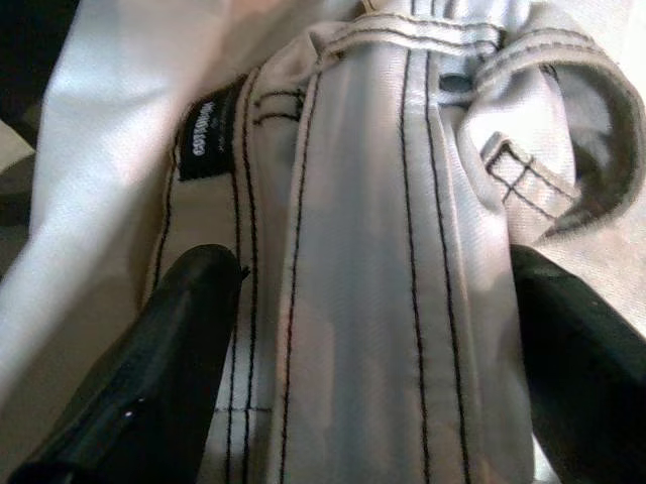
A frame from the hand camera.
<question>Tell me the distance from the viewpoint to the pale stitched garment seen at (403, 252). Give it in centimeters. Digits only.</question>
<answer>7.5</answer>
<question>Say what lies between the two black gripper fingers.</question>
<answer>pale fabric with dark stitching</answer>
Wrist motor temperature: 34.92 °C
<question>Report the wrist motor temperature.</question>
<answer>34.92 °C</answer>
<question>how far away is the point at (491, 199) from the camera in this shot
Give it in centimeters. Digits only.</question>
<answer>8.0</answer>
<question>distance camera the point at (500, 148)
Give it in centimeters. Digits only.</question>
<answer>8.7</answer>
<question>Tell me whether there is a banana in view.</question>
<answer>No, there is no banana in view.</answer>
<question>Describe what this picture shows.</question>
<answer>Two black gripper fingers are on either side of a pale garment with dark stitched seams, a small black label and a curled strap of fabric.</answer>
